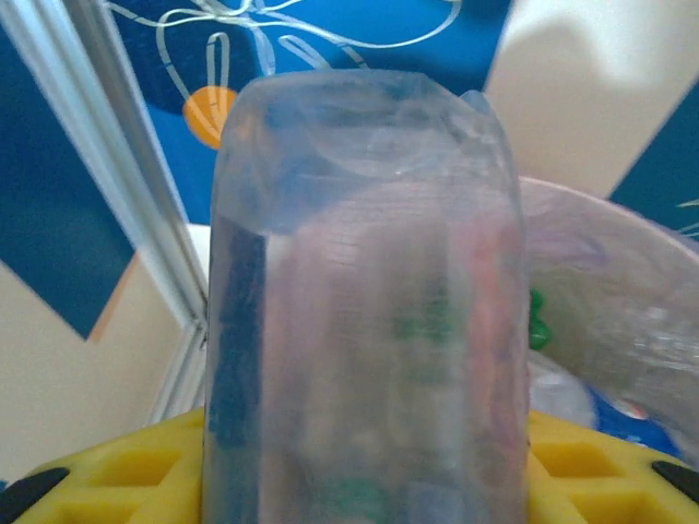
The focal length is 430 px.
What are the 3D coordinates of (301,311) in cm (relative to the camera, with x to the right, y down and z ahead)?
(-0.7, 0.7, 6.2)

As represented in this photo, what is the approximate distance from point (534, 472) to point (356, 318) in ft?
0.113

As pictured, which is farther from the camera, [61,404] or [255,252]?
[61,404]

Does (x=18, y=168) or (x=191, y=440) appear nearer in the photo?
(x=191, y=440)

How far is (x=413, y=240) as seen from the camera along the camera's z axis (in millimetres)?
65

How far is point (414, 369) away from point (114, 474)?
0.050 meters

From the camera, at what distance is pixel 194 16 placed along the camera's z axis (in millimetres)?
267

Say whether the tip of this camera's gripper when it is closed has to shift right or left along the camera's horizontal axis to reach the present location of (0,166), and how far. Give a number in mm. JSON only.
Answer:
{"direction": "left", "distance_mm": 210}

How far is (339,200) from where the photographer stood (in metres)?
0.066

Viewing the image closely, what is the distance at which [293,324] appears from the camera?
0.202 ft

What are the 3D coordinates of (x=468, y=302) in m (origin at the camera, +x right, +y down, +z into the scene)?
(0.017, 0.006, 0.064)

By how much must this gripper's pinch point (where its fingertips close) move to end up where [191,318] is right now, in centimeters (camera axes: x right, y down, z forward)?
(-19.9, 3.6, 43.9)

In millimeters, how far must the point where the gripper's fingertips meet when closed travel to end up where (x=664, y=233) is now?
227

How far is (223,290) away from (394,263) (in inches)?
1.04

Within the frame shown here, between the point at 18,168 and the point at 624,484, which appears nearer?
the point at 624,484

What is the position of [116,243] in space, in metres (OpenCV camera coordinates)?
(-0.209, -0.016, 0.382)

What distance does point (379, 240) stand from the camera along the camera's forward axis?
6.4cm

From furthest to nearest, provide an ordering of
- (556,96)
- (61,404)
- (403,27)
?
(61,404), (556,96), (403,27)

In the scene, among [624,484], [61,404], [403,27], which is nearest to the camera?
[624,484]

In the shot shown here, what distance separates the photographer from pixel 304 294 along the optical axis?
0.062 m

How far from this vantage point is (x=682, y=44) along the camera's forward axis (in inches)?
9.66

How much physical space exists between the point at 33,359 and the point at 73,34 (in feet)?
0.720

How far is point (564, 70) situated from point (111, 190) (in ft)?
1.143

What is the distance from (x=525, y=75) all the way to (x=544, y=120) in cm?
3.9

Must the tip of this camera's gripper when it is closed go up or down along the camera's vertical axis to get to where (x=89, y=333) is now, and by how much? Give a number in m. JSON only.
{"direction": "down", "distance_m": 0.026}

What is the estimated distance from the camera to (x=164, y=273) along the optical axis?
1.497 feet

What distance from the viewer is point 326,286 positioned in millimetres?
63
